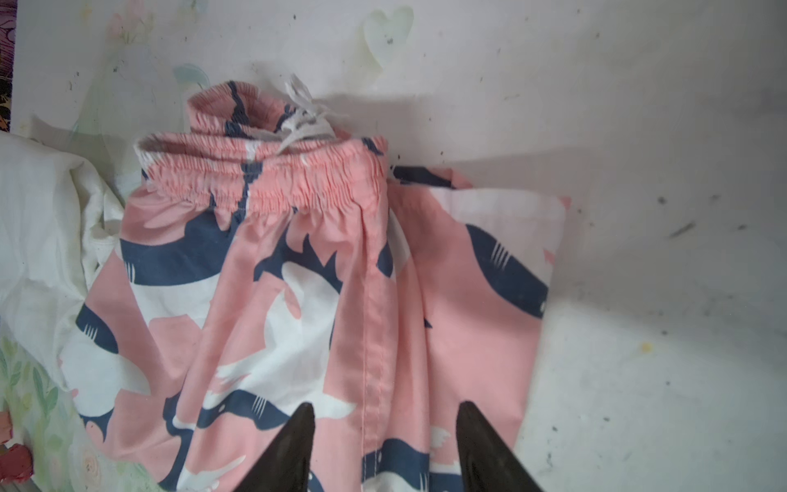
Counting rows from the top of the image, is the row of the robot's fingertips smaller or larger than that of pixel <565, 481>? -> smaller
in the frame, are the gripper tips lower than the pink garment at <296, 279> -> yes
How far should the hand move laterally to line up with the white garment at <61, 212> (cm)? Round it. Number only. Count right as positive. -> -32
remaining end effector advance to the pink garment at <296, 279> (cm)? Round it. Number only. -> 5
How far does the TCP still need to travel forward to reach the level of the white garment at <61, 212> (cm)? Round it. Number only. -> 20
